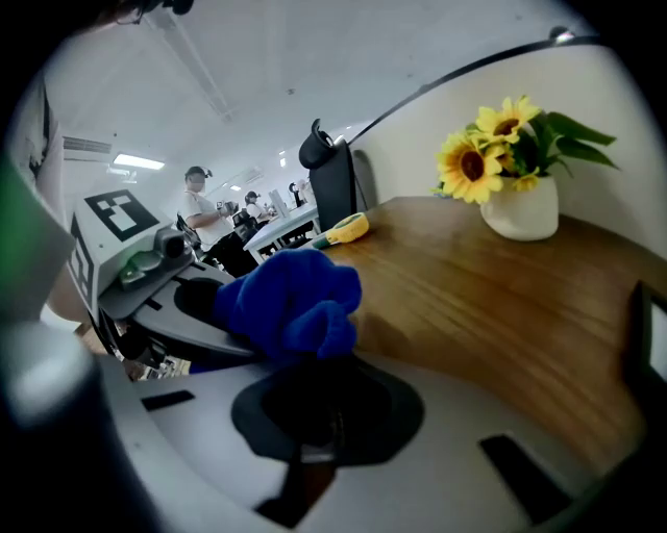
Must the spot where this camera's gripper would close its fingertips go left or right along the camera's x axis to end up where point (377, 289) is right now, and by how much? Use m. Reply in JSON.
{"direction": "right", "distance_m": 0.057}

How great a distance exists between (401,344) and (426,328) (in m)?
0.026

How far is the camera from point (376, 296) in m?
0.178

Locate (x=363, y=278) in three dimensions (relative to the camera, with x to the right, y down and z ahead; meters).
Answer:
(0.038, 0.014, 0.217)

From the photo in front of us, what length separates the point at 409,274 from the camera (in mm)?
183

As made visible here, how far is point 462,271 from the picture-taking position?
147 millimetres

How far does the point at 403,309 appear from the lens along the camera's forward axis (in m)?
0.146

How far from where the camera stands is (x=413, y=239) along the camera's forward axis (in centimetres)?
24.2

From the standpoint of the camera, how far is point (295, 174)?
3695mm

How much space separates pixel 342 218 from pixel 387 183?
0.250 m

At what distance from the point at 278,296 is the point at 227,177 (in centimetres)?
437.0

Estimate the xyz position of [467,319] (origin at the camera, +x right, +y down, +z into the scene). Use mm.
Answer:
(110, 43, 106)

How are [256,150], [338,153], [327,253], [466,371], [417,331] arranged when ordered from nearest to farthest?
[466,371], [417,331], [327,253], [338,153], [256,150]

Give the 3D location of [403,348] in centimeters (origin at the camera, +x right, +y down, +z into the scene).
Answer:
(5.5, 6.5, 11.5)

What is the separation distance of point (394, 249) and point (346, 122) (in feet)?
14.702

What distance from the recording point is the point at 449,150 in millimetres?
143

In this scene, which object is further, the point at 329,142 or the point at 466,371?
the point at 329,142

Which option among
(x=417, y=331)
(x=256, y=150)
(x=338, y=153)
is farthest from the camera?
(x=256, y=150)

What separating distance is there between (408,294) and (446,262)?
0.067 metres

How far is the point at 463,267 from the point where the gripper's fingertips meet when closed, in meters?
0.167

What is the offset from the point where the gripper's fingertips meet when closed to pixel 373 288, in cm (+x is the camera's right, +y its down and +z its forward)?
(5.3, -2.8, 8.4)

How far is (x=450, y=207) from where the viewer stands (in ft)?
0.920

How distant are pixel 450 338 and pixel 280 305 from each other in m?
0.131

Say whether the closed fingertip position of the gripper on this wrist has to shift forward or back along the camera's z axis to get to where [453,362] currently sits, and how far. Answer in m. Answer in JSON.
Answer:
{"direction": "back", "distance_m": 0.020}

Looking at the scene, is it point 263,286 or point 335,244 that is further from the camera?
point 335,244

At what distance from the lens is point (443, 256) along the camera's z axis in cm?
17.9

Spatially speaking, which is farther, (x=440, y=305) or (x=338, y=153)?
(x=338, y=153)
